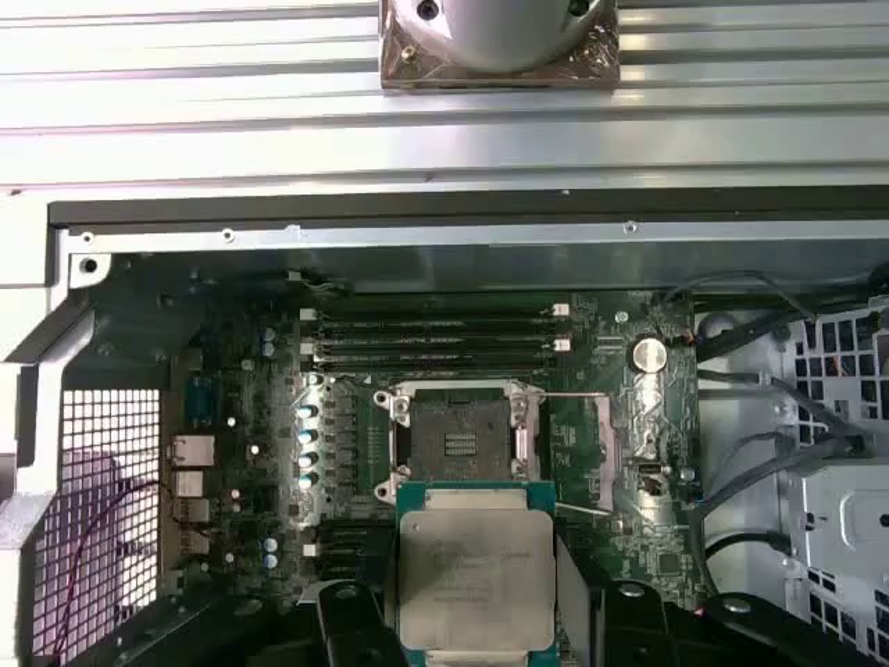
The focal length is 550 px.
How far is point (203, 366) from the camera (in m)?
0.324
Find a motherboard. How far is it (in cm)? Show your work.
Pixel: (335, 399)
Opposite edges: (215, 450), (698, 450)
Apparent size = 698 − 215 = 483 px
True size ≈ 28.1 cm
Depth = focal length × true size ÷ apparent size = 550 × 28.1 ÷ 483 = 32.0 cm
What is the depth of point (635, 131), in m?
0.366
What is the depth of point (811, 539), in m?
0.243
